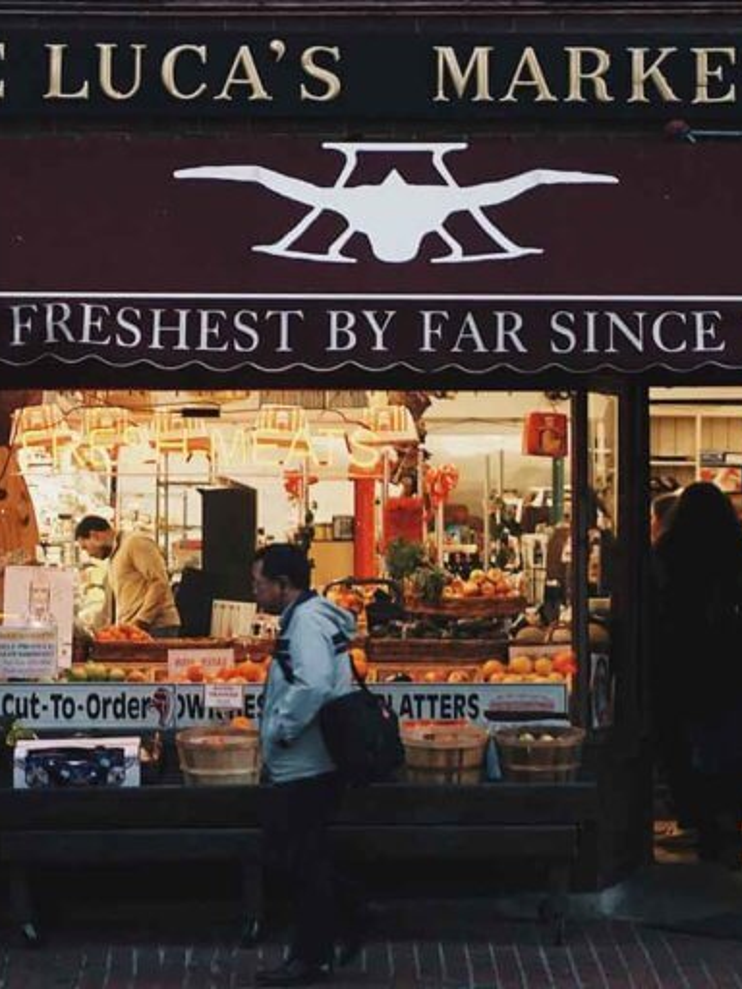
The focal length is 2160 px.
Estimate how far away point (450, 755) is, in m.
9.359
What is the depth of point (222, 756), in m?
9.320
